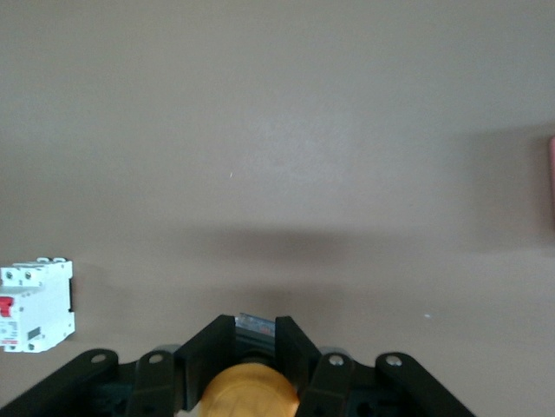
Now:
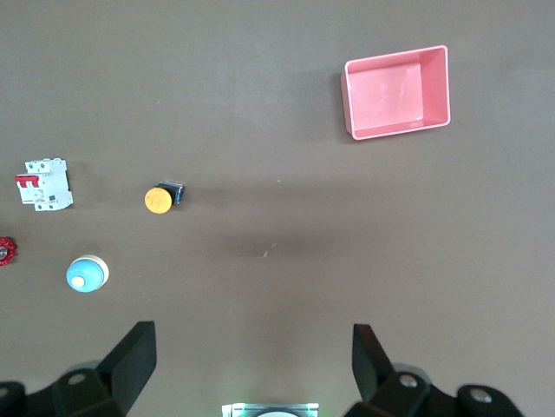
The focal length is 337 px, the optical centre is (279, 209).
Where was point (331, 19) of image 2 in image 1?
[538, 45]
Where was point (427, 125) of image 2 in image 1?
out of view
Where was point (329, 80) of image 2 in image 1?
[529, 144]
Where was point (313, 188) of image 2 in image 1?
[491, 331]
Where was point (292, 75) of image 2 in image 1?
[463, 136]
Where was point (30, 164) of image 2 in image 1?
[9, 272]
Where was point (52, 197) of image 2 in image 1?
[34, 332]
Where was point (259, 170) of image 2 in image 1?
[395, 295]
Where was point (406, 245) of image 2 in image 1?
out of view
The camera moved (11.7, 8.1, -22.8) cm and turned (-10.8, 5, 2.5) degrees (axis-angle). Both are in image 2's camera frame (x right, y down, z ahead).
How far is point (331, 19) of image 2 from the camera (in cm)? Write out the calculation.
Match in image 1: (538, 45)
Lens distortion: small
Corrected for the turn = (538, 45) rotated by (10.8, -5, -2.5) degrees = (512, -40)
Disparity in x = 512 − 331 = 181 px
Pixels from centre = 512 − 279 = 233 px
Depth = (focal length × move right − pixels from centre × move ahead) / disparity = (337 × 11.7 − 233 × (-22.8)) / 181 = (3942.9 − (-5312.4)) / 181 = 9255.3 / 181 = 51.1 cm
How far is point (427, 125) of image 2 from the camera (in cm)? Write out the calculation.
Match in image 1: out of view, so can't triangulate
Depth by eye ≈ 50.9 cm
